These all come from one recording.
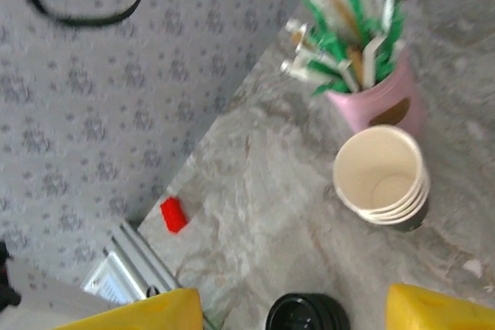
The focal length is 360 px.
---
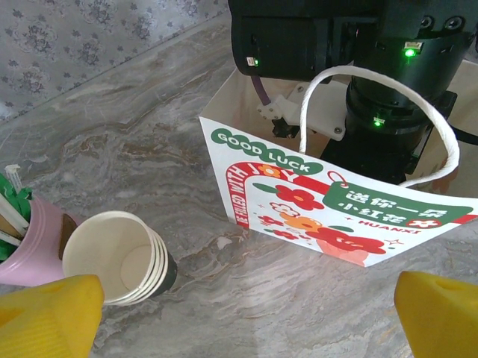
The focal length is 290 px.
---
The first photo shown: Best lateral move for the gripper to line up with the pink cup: right.
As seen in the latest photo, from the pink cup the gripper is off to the right.
